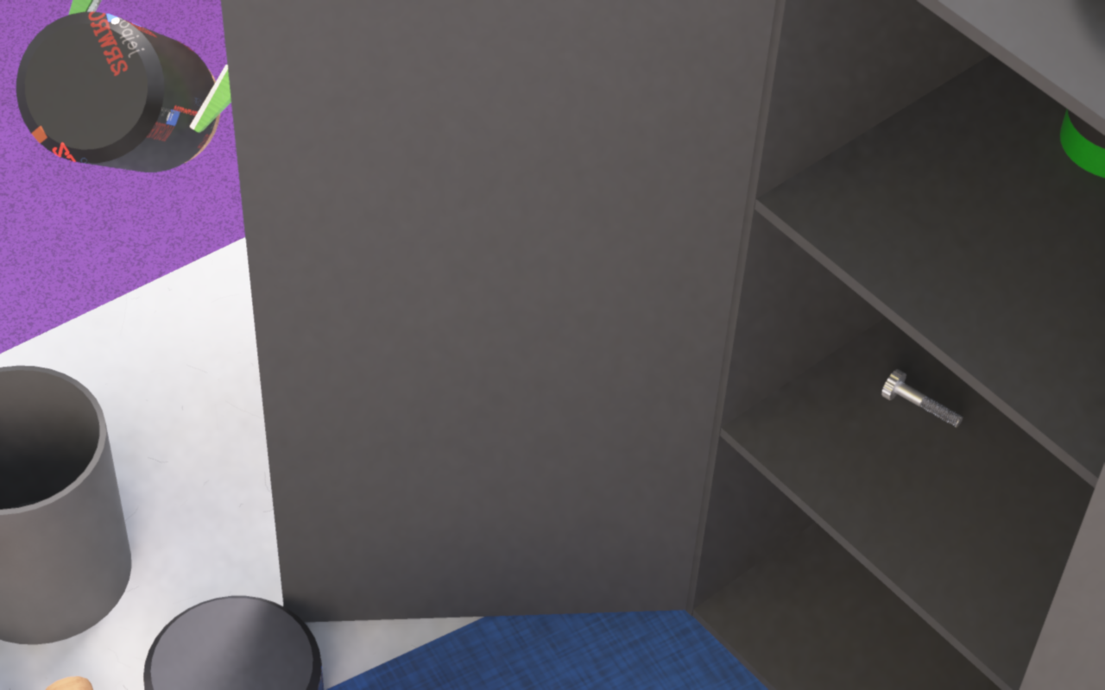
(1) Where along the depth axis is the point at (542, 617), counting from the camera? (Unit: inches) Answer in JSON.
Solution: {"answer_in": 43.8}
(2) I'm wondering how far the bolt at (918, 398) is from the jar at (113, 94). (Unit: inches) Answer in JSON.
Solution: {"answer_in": 15.3}
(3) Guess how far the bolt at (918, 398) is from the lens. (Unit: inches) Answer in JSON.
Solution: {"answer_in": 39.4}
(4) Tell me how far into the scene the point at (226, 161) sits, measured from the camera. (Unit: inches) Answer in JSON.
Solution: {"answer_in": 99.1}
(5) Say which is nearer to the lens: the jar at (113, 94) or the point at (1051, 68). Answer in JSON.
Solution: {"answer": "point at (1051, 68)"}
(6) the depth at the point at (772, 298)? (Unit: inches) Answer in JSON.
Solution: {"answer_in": 37.4}
